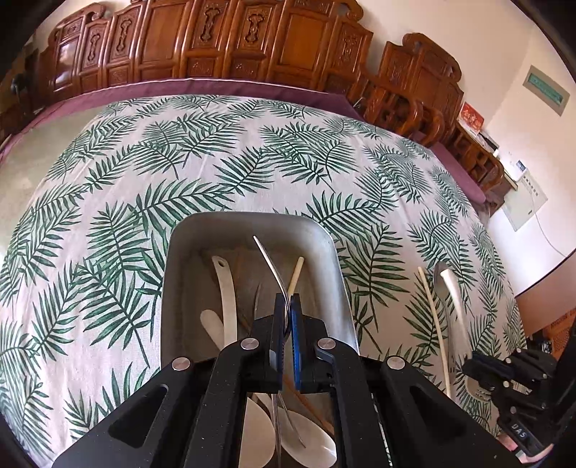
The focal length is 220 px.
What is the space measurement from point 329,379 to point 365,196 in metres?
0.289

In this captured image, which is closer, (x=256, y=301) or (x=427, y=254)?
(x=256, y=301)

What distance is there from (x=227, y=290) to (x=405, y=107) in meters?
0.845

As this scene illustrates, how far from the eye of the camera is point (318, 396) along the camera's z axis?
0.149m

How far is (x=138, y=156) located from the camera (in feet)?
0.807

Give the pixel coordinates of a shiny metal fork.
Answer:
[272,266]

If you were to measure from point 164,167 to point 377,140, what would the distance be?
18.05 inches

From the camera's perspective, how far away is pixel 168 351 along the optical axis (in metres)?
0.109

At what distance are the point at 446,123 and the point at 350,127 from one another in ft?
4.113

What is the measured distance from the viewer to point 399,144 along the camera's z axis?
49.8 cm

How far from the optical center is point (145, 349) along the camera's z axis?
0.443 feet

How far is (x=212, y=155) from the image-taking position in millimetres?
277

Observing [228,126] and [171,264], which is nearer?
[171,264]

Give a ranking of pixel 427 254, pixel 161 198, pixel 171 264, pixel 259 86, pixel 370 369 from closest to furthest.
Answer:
pixel 370 369, pixel 171 264, pixel 161 198, pixel 427 254, pixel 259 86

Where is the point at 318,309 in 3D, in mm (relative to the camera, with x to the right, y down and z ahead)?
(27, 56, 188)

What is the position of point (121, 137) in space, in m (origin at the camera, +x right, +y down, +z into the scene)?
(-0.281, -0.181, 0.262)

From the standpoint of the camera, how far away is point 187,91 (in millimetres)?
644

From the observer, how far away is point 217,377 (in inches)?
2.36
